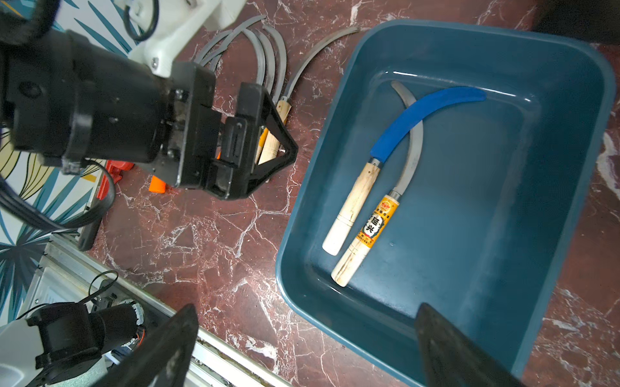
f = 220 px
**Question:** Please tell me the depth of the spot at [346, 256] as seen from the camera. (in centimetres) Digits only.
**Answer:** 29.3

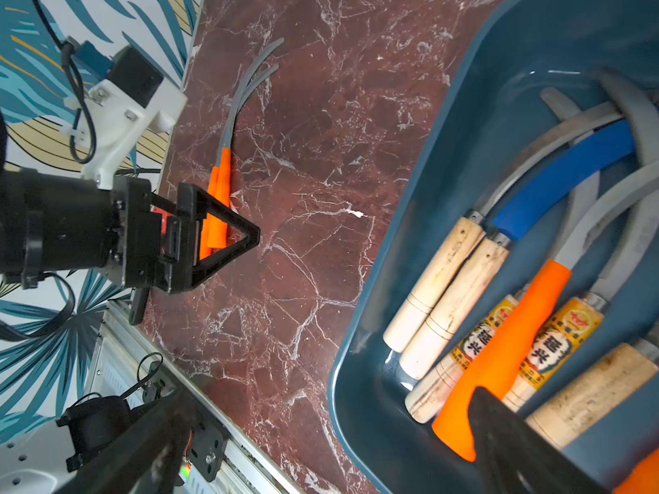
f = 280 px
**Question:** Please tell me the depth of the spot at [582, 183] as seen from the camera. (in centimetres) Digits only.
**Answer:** 20.8

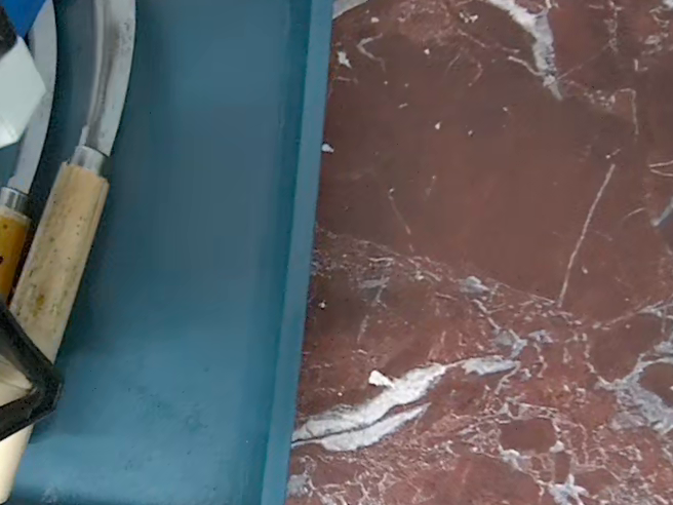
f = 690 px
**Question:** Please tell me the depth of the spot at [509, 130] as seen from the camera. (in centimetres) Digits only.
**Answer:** 33.2

